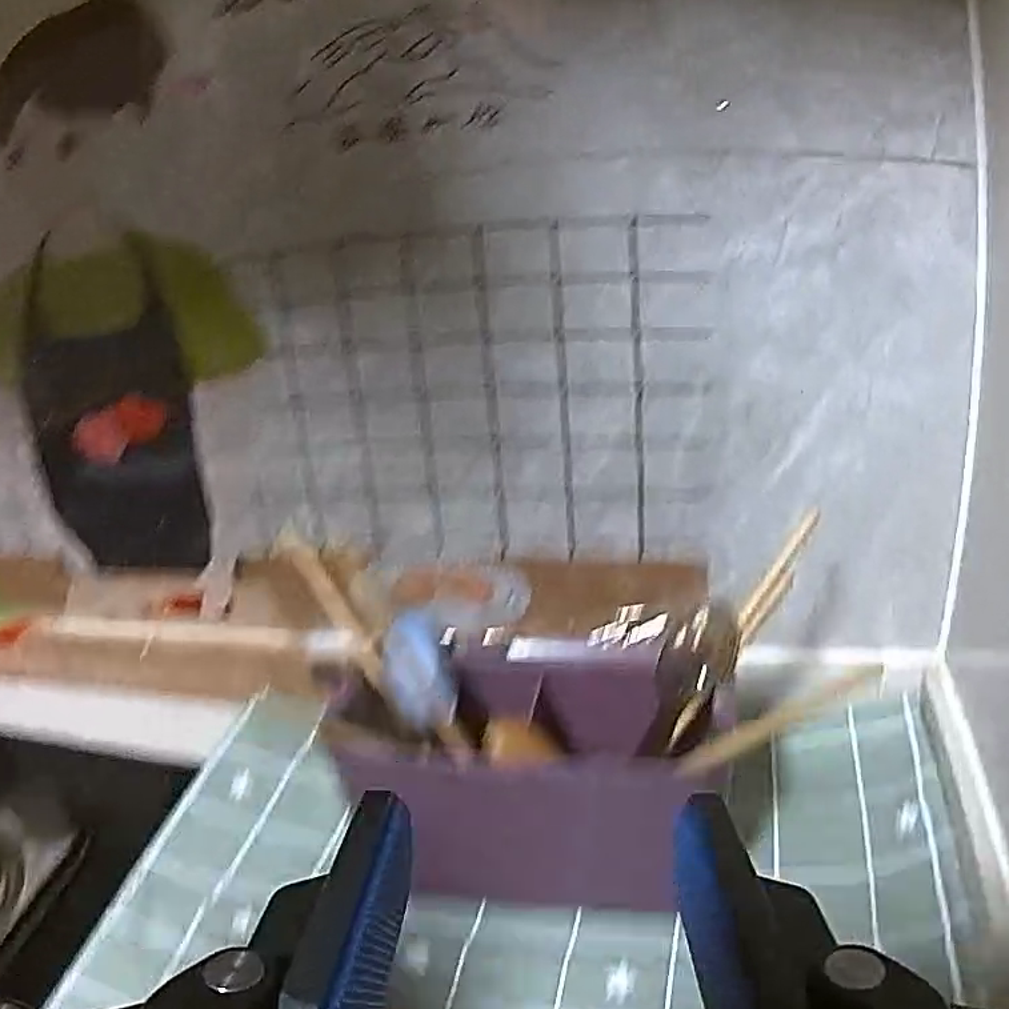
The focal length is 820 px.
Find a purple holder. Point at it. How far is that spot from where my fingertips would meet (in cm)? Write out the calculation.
Where the fingertips would meet: pixel (549, 828), depth ≈ 12.9 cm
Purple holder: pixel (579, 829), depth ≈ 36.2 cm
Ahead = object depth − fingertip depth = 36.2 − 12.9 = 23.3 cm
Right of the fingertips ≈ 1.5 cm
Down from the fingertips ≈ 6.6 cm
Distance = √(ahead² + right² + down²) = √(23.3² + 1.5² + 6.6²) = 24.3 cm
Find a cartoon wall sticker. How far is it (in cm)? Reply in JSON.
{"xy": [112, 324], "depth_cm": 46.4}
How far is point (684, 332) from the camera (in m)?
0.409
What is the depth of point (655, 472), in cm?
45.0
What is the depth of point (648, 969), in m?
0.358
